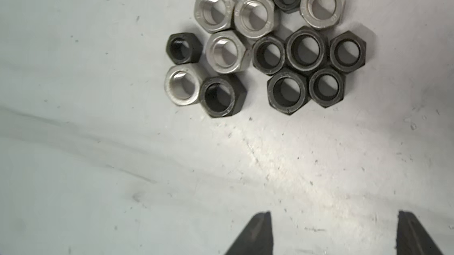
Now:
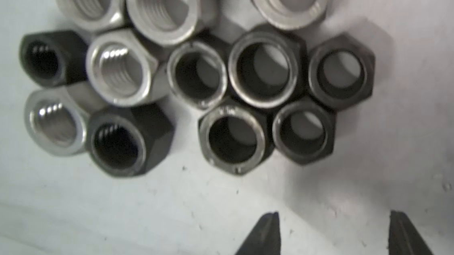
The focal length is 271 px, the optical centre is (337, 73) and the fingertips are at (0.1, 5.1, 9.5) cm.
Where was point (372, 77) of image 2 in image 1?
[365, 55]
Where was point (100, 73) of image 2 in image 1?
[213, 54]
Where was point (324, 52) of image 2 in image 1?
[338, 40]
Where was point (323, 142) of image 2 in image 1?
[337, 93]
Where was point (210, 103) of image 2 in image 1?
[274, 71]
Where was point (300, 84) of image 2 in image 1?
[325, 58]
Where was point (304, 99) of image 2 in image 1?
[327, 67]
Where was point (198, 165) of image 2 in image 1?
[260, 116]
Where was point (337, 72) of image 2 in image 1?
[345, 55]
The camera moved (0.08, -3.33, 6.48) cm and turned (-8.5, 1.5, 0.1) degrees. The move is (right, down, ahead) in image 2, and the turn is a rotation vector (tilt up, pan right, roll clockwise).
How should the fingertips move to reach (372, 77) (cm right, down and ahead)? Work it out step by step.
In image 1: (365, 55)
Lens distortion: small
Corrected for the turn = (365, 55) rotated by (8.5, -1.5, -0.1) degrees = (358, 14)
Parallax in y = 14 − 77 = -63 px
Pixels from centre = 14 − 73 = -59 px
Depth = (focal length × move down − pixels from centre × move ahead) ÷ parallax = (271 × (-3.33) − (-59) × 6.48) ÷ (-63) = (-902.43 − (-382.32)) ÷ (-63) = -520.11 ÷ (-63) = 8.3 cm
Right of the camera = (x − centre x) × depth ÷ focal length = (372 − 337) × 8.3 ÷ 271 = 1.1 cm
Down from the camera = (y − centre y) × depth ÷ focal length = (77 − 73) × 8.3 ÷ 271 = 0.1 cm
From the fingertips = (right, down, depth) − fingertips = (1.1, 0.1, 8.3) − (0.1, 5.1, 9.5) = (1.0, -5.0, -1.2) cm
Would closing now pinch that exact spot? no
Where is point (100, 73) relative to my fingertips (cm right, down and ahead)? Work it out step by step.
In image 1: (213, 54)
Lens distortion: small
Corrected for the turn = (213, 54) rotated by (8.5, -1.5, -0.1) degrees = (201, 13)
Parallax in x = 201 − 100 = 101 px
Pixels from centre = 201 − 337 = -136 px
Depth = (focal length × move right − pixels from centre × move ahead) ÷ parallax = (271 × 0.08 − (-136) × 6.48) ÷ 101 = (21.68 − (-881.28)) ÷ 101 = 902.96 ÷ 101 = 8.9 cm
Right of the camera = (x − centre x) × depth ÷ focal length = (100 − 337) × 8.9 ÷ 271 = -7.8 cm
Down from the camera = (y − centre y) × depth ÷ focal length = (73 − 73) × 8.9 ÷ 271 = 0.0 cm
From the fingertips = (right, down, depth) − fingertips = (-7.8, 0.0, 8.9) − (0.1, 5.1, 9.5) = (-7.9, -5.1, -0.6) cm
Would closing now pinch that exact spot? no
